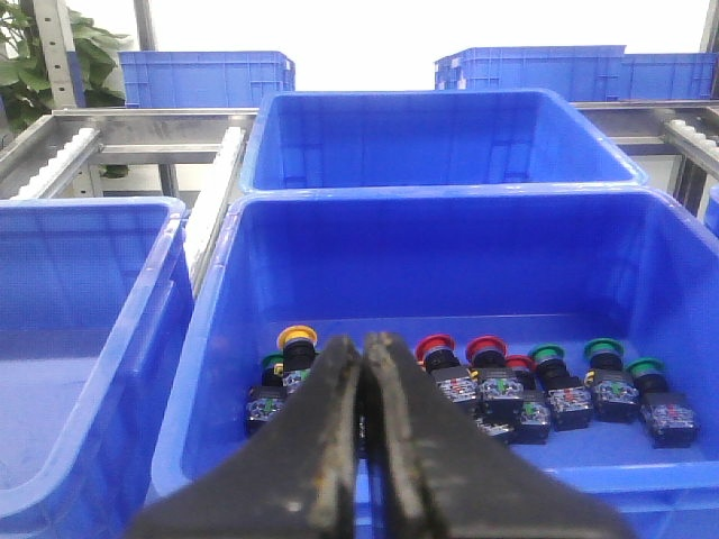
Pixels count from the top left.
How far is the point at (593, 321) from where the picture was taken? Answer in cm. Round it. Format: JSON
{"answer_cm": 62}
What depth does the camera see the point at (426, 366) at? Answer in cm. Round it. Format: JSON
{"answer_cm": 51}
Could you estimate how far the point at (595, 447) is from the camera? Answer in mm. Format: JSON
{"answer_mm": 486}
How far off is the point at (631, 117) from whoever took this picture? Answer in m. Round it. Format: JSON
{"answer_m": 1.21}
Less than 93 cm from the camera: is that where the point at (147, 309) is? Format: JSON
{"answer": true}
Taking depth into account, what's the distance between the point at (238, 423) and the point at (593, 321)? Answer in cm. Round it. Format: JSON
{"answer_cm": 40}
